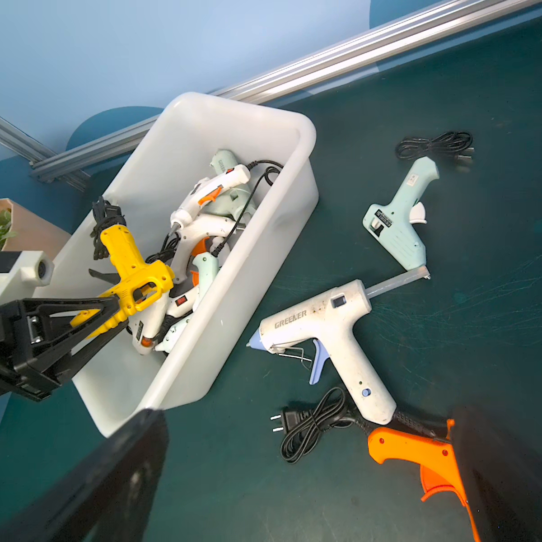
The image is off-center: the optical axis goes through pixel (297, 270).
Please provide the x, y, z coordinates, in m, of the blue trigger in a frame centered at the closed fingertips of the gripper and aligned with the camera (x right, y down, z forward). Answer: (0.023, 0.060, 0.272)
